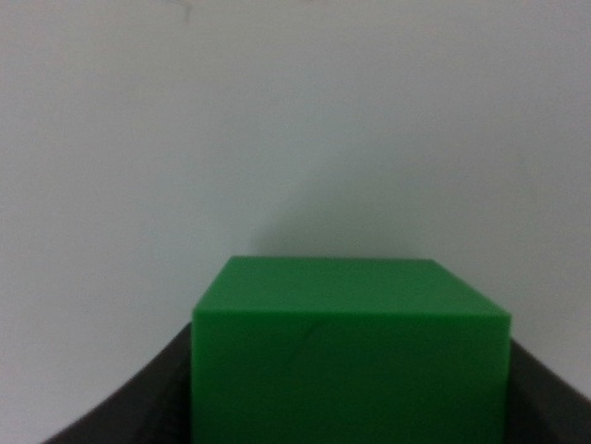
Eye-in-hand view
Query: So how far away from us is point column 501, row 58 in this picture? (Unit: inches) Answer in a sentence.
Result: The z-distance from the camera to point column 501, row 58 is 5.3 in.
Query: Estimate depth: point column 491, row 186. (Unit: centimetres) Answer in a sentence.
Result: In this image, the depth of point column 491, row 186 is roughly 13.6 cm.
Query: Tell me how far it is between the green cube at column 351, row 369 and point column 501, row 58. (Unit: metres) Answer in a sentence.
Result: The distance from the green cube at column 351, row 369 to point column 501, row 58 is 0.087 m.
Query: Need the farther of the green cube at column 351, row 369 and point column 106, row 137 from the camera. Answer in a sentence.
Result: Between the green cube at column 351, row 369 and point column 106, row 137, the one lying at greater depth is point column 106, row 137.
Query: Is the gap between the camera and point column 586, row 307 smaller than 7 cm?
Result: No.
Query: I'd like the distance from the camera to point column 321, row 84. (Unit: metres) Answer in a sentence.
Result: From where the picture was taken, point column 321, row 84 is about 0.135 m away.
